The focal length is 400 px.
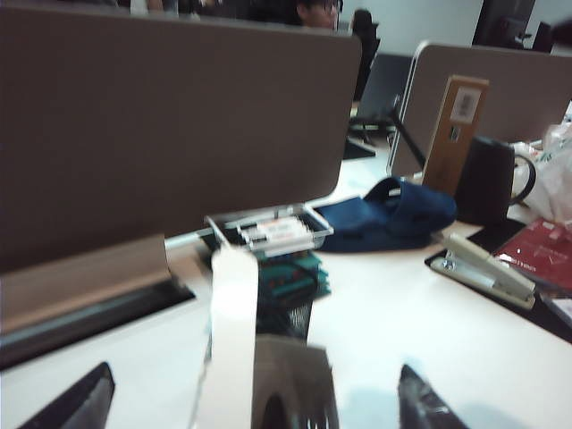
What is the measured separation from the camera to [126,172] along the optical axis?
56.3 cm

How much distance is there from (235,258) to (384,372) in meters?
0.357

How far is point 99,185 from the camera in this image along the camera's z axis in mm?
547

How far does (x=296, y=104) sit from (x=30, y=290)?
48.5 centimetres

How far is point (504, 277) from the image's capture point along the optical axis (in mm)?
640

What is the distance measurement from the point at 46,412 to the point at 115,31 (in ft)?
1.647

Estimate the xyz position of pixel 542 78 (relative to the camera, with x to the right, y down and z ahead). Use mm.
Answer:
(778, -429, 1271)

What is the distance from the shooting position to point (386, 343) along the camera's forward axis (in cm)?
53.2

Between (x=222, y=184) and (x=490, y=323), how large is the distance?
1.525 feet

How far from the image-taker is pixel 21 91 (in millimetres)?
444

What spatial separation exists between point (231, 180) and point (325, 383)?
48.4 cm

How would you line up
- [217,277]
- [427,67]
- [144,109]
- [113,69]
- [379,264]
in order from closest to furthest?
[217,277] < [113,69] < [144,109] < [379,264] < [427,67]

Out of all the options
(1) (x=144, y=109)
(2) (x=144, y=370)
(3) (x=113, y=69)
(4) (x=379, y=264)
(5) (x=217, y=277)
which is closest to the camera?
(5) (x=217, y=277)

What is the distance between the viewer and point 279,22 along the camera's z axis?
220.3cm

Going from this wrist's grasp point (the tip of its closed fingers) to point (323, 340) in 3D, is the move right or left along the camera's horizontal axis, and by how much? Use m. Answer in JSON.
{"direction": "right", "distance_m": 0.047}

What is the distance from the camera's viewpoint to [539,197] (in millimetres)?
947

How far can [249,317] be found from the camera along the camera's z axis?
0.173 meters

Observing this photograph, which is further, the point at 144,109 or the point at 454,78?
the point at 454,78

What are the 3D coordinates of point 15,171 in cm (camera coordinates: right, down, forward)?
(-32.4, -5.2, 47.4)

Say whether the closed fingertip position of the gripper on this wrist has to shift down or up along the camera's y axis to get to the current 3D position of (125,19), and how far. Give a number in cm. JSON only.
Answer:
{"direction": "up", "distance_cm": 26.9}

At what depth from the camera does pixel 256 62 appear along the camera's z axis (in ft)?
2.041

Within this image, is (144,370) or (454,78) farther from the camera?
(454,78)

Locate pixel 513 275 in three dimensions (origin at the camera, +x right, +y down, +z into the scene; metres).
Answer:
(0.342, 0.093, 0.634)

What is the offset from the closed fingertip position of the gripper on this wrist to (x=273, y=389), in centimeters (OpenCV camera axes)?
(-0.4, 7.0, 15.8)

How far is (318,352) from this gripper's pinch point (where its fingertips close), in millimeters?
164

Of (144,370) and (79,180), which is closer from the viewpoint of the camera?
(144,370)

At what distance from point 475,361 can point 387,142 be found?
105.3 cm
